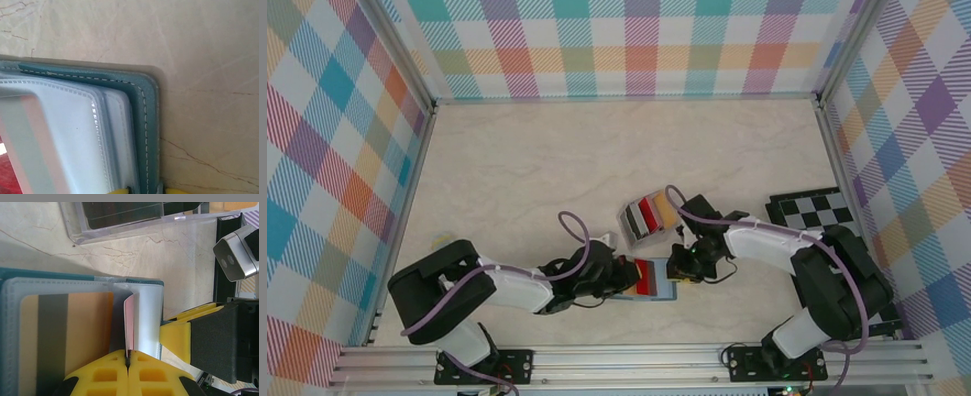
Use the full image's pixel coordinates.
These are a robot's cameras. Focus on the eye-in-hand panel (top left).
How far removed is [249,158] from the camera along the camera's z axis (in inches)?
2.57

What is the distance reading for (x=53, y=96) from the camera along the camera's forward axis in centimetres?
8.6

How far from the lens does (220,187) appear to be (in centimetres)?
7.5

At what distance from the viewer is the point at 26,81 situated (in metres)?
0.092

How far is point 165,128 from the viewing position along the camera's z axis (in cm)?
7.5

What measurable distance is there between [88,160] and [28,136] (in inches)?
1.15

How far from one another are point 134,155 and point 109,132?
0.012m

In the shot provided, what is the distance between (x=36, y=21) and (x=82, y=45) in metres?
0.020

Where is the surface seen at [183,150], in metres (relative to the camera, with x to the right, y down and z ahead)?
(0.018, 0.018, 0.076)

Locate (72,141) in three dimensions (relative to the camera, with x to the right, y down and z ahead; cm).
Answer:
(-2.2, 1.8, 9.0)

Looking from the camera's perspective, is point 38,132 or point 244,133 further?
point 38,132

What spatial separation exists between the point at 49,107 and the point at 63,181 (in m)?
0.039

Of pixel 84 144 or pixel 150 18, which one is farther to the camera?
pixel 84 144

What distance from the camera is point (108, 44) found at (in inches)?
2.85

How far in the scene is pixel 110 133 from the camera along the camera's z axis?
0.079 meters

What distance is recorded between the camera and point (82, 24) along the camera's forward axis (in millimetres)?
74

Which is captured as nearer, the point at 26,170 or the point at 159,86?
the point at 159,86
